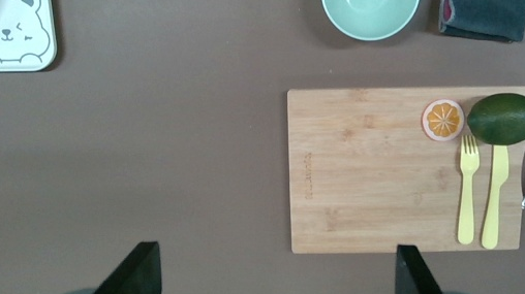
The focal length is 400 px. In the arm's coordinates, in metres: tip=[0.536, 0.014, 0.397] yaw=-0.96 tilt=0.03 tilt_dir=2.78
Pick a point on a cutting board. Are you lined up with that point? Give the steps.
Cutting board: pixel (375, 187)
Spot straight below the gripper: (305, 115)
Error right in the picture ≈ 0.098 m
Error up in the picture ≈ -0.104 m
Picture right, in the arm's axes = (cos(yaw), sin(yaw)) = (cos(-0.96), sin(-0.96)) = (0.574, -0.819)
Picture up, in the arm's axes = (-sin(yaw), cos(yaw)) = (0.819, 0.574)
Move = error right × picture right + error up × picture up = 0.098 × (0.574, -0.819) + (-0.104) × (0.819, 0.574) = (-0.029, -0.140) m
Goal = tip + move = (0.536, 0.014) + (-0.029, -0.140) = (0.507, -0.126) m
Length of the move = √((-0.029)² + (-0.140)²) = 0.143 m
Lined up (within 0.02 m)? 0.143 ≥ 0.02, so no
